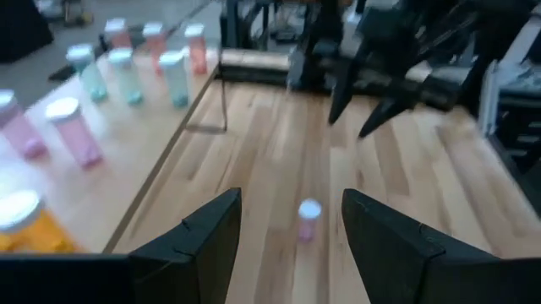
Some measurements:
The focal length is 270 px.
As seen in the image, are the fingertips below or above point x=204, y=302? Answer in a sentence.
In the image, the fingertips are above point x=204, y=302.

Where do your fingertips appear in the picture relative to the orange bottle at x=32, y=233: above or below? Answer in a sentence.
The fingertips appear above the orange bottle at x=32, y=233 in the picture.

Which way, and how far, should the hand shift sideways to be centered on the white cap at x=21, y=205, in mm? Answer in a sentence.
The lateral offset of the white cap at x=21, y=205 from the gripper fingertips is 157 millimeters left.

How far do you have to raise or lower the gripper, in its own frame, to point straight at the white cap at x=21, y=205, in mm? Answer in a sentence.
For the arm to point straight at the white cap at x=21, y=205, its up/down shift in the end effector's frame is 27 millimeters down.

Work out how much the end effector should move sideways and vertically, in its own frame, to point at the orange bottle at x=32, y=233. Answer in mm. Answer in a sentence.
Aligning the claw with the orange bottle at x=32, y=233 in the end effector's frame takes 153 millimeters left and 44 millimeters down.

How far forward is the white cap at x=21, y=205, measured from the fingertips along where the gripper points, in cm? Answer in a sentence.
Depth-wise, along the approach, the white cap at x=21, y=205 lies in front of the fingers by 4.2 centimeters.

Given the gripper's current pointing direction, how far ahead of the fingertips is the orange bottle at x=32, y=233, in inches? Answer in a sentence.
Counting only the direction the gripper points, the orange bottle at x=32, y=233 is ahead of the jaw tips by 1.5 inches.

